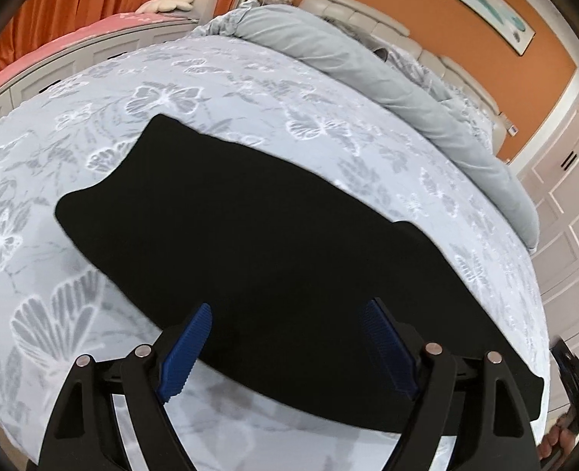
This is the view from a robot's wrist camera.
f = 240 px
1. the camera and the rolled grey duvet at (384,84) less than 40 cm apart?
No.
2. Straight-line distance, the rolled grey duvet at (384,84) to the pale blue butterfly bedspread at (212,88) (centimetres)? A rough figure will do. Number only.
63
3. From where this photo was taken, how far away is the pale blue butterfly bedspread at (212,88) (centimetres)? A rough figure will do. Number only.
34
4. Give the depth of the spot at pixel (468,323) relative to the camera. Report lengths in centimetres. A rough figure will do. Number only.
23
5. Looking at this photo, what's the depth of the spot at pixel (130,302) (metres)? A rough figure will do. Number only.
0.14
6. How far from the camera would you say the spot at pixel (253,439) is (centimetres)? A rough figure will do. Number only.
11
